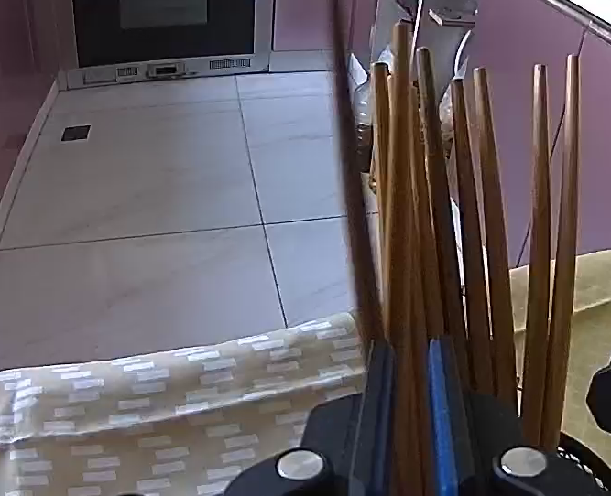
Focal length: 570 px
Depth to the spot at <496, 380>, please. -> Approx. 0.5 ft
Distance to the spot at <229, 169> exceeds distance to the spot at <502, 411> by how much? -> Approx. 5.5 ft
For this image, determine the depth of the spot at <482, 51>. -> Approx. 4.0 ft
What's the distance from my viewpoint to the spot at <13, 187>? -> Approx. 5.3 ft
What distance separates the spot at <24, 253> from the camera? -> Approx. 4.7 ft
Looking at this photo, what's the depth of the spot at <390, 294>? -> Approx. 0.5 ft
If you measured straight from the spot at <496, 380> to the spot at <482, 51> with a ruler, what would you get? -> Approx. 4.0 ft
